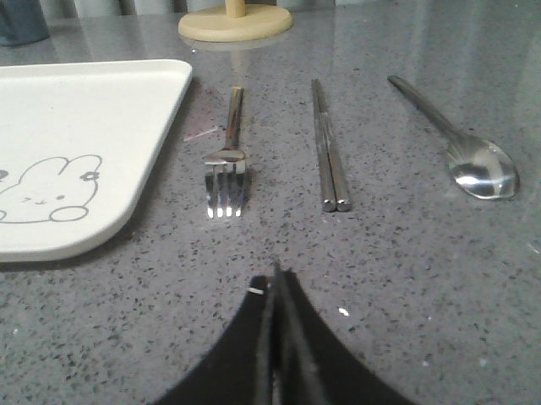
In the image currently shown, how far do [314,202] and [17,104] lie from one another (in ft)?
0.94

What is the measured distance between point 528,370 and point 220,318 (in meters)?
0.11

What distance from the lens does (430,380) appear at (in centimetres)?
14.2

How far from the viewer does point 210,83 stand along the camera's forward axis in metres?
0.39

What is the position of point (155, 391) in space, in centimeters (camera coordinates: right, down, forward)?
(-3.9, 6.9, 14.5)

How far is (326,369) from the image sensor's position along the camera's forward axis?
7.0cm

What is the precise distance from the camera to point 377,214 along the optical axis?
8.50 inches

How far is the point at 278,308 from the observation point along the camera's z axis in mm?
93

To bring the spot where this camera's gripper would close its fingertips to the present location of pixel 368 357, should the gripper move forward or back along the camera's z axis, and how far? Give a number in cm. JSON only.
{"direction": "forward", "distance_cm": 3.4}

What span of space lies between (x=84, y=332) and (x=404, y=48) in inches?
15.88

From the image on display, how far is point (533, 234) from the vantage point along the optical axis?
0.20m

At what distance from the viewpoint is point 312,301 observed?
0.565ft

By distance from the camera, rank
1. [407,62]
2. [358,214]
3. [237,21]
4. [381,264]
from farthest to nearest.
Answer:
[237,21] → [407,62] → [358,214] → [381,264]

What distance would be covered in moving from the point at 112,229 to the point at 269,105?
0.588 ft

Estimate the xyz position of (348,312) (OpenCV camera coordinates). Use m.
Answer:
(0.032, 0.048, 0.167)

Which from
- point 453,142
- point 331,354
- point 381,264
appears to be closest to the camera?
point 331,354

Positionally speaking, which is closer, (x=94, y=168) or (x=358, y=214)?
(x=358, y=214)

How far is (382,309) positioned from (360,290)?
0.040 ft

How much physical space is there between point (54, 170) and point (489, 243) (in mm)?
252

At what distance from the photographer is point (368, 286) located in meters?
0.18

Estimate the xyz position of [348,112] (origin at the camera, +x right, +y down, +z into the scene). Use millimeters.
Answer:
(61, -61, 317)

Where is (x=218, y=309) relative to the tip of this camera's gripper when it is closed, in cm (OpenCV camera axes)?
(-2.3, 1.6, 5.5)

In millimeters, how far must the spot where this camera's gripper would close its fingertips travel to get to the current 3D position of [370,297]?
69

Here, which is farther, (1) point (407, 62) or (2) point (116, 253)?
(1) point (407, 62)

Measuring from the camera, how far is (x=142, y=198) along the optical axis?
238 mm

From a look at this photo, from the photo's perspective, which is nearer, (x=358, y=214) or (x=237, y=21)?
(x=358, y=214)

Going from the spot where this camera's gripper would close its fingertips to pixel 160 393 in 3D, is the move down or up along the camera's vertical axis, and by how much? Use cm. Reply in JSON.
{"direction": "down", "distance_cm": 3.7}
